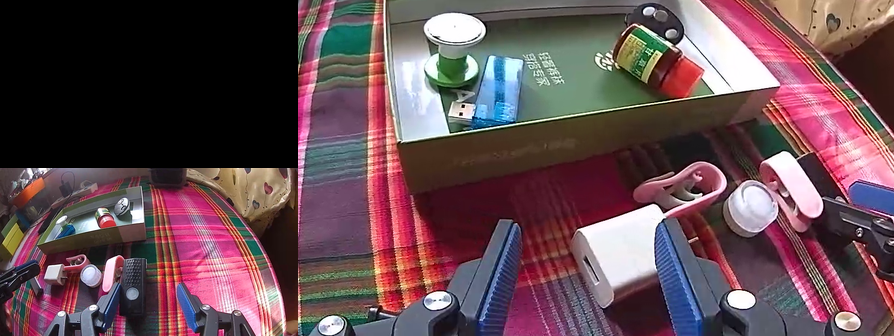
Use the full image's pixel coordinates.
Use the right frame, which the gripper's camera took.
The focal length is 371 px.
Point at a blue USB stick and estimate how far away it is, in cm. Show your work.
Position in the image: (495, 92)
Endpoints: (478, 91), (519, 97)
Span in pixels = √((519 - 478)² + (97 - 91)²) = 41 px
Actual span ≈ 2.1 cm
Depth = focal length × actual span / span in pixels = 371 × 2.1 / 41 = 19.0 cm
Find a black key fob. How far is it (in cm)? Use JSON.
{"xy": [658, 19], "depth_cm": 26.9}
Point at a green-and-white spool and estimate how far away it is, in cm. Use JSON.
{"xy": [453, 46], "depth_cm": 17.9}
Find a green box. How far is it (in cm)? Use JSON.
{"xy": [585, 146], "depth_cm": 18.2}
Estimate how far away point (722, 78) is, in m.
0.28
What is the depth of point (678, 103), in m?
0.19
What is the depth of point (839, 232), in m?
0.17
